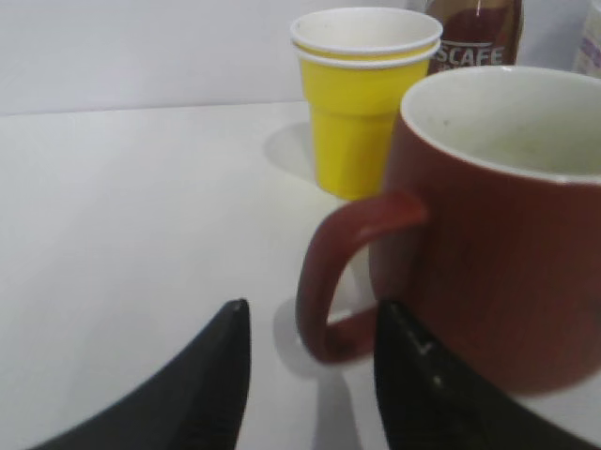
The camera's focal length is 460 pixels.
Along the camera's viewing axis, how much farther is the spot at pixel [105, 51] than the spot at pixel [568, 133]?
0.173 metres
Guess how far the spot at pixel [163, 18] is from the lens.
0.320 metres
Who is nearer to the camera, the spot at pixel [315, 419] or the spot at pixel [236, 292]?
the spot at pixel [315, 419]
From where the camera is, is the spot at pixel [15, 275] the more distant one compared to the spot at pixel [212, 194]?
no
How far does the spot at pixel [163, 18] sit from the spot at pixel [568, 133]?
0.268 metres
